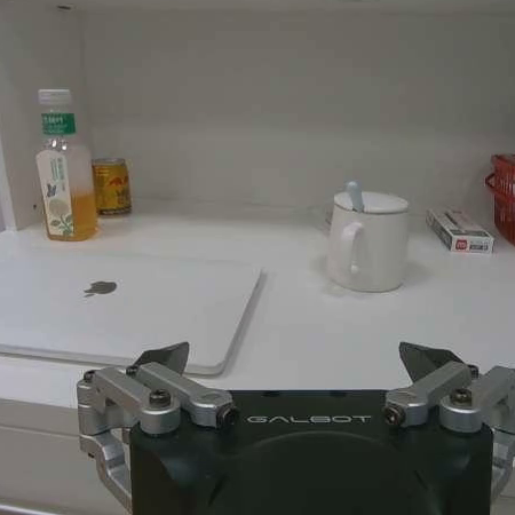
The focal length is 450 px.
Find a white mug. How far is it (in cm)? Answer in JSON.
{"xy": [366, 242], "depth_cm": 48.0}
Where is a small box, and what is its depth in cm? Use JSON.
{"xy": [458, 231], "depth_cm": 64.0}
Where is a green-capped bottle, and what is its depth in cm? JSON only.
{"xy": [64, 167], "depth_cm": 58.9}
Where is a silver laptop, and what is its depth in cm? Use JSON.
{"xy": [87, 306], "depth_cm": 43.0}
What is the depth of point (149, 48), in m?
0.77
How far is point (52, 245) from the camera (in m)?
0.61
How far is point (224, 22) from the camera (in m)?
0.74
